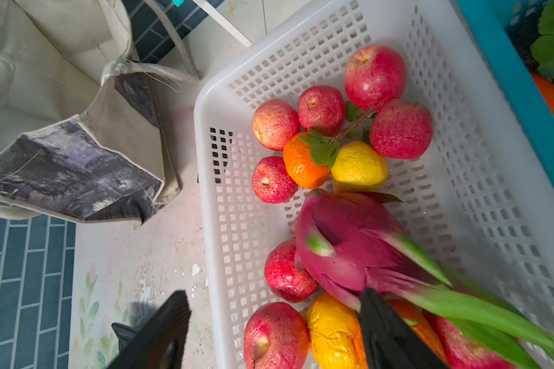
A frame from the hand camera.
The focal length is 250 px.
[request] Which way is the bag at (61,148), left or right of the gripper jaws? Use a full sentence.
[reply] For alignment with the bag at (61,148), the direction of travel is left.
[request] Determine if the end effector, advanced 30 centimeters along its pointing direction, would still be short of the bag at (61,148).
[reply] No.
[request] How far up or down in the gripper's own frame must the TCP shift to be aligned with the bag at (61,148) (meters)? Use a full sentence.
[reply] The up/down move of the end effector in its own frame that lines it up with the bag at (61,148) is 0.04 meters down.
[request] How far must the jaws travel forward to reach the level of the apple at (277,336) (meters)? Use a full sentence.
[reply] Counting only the direction the gripper points, the apple at (277,336) is ahead of the jaw tips by 0.07 meters.
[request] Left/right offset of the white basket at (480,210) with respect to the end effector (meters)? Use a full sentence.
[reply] Lining my fingers up with the white basket at (480,210) takes a sideways move of 0.17 meters right.
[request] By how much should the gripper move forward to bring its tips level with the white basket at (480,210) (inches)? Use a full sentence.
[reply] The gripper's remaining advance to be level with the white basket at (480,210) is 4 inches.
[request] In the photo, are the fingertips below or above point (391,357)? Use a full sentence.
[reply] The fingertips appear above point (391,357) in the photo.
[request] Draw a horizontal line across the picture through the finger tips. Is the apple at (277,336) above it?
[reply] No.
